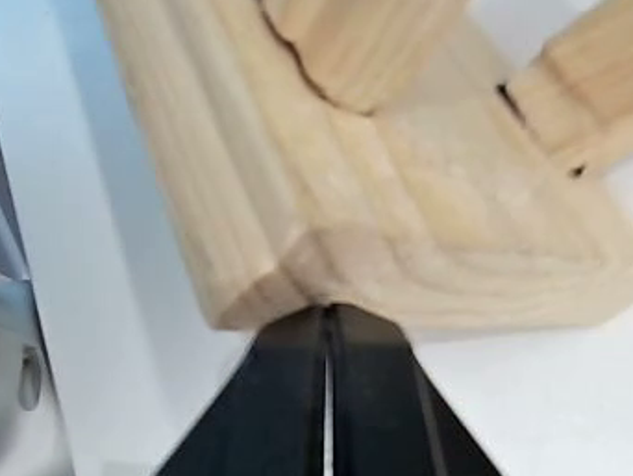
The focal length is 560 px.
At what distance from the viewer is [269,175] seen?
8.8 cm

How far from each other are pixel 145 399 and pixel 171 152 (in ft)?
0.442

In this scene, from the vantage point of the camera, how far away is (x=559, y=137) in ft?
0.504

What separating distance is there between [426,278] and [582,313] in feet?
0.262

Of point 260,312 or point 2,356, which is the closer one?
point 260,312

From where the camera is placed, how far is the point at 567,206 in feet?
0.479

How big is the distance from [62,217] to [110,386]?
9.0 cm

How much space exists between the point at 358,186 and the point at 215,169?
0.078ft

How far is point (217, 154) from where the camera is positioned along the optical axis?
0.095m

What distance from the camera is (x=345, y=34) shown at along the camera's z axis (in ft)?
0.310

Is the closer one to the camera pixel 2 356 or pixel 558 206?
pixel 558 206

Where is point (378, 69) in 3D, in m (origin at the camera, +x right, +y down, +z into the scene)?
(0.010, -0.028, 0.098)

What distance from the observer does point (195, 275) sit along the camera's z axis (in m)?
0.098

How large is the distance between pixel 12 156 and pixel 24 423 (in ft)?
0.482

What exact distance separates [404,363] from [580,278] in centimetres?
8.5

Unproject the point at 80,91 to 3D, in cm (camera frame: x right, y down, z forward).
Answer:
(-12.1, -7.4, 29.8)

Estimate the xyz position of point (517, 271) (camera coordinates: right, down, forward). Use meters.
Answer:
(0.043, 0.007, 0.120)

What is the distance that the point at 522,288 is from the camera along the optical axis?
0.130 metres

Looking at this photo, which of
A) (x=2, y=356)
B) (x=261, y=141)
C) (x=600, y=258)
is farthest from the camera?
(x=2, y=356)

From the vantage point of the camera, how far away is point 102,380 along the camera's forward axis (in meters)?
0.217

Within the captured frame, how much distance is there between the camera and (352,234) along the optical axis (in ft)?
0.282

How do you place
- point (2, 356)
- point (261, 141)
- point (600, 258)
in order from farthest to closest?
point (2, 356), point (600, 258), point (261, 141)

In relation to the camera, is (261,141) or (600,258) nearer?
(261,141)
